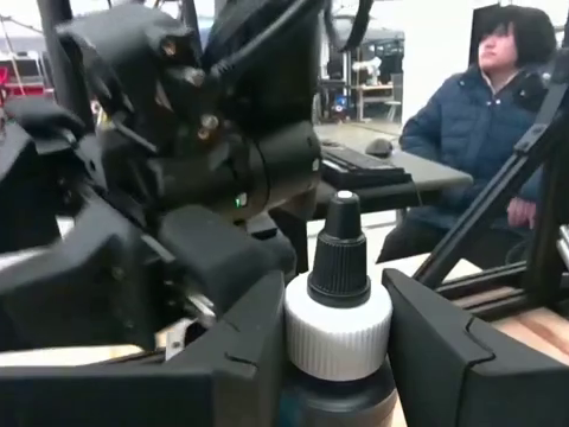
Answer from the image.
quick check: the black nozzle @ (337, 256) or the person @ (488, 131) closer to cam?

black nozzle

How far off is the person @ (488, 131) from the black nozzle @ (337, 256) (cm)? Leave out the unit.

115.2

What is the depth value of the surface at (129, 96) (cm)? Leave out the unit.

14.4

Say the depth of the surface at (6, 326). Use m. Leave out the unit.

0.127

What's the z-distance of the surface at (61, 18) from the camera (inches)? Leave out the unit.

24.5

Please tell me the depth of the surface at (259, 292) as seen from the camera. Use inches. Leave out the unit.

3.5

